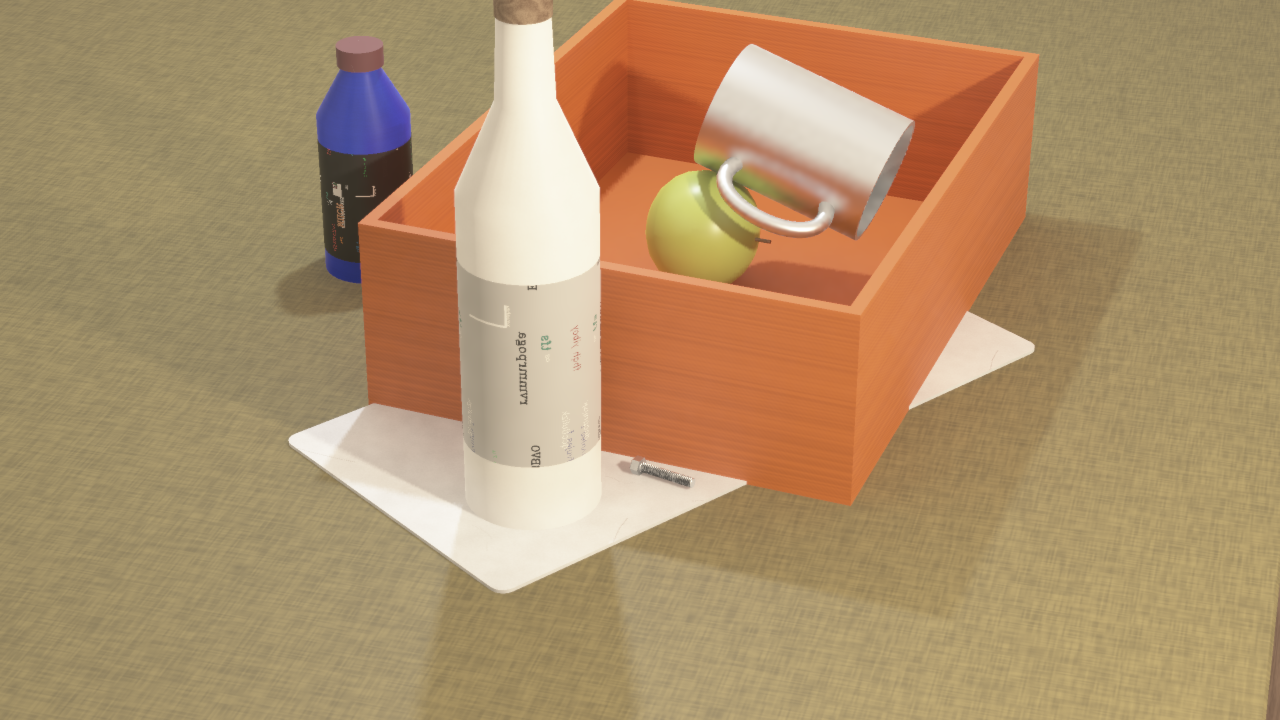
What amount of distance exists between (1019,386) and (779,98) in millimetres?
230

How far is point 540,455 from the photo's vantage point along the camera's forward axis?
1.322 m

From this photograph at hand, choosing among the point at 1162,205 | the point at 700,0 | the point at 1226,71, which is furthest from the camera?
the point at 700,0

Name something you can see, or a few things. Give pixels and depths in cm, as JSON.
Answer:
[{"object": "mug", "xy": [800, 146], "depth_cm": 151.5}]

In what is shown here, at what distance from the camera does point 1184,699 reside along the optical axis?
3.989 ft

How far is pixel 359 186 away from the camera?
61.88 inches

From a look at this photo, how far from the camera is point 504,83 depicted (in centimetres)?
124.6

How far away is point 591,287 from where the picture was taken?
51.00 inches

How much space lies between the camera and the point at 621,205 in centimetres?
170.4

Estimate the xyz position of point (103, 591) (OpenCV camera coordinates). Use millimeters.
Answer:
(-282, 122, 1295)

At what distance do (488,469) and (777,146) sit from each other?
0.313m

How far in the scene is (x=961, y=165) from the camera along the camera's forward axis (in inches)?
58.34

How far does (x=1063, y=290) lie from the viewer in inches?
63.01

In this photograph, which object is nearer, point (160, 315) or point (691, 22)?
point (160, 315)

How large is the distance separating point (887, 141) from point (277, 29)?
0.677 meters

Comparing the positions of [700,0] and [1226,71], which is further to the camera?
[700,0]

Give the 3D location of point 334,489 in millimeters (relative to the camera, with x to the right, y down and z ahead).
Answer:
(-172, 73, 1384)

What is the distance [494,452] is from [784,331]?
17.0 centimetres
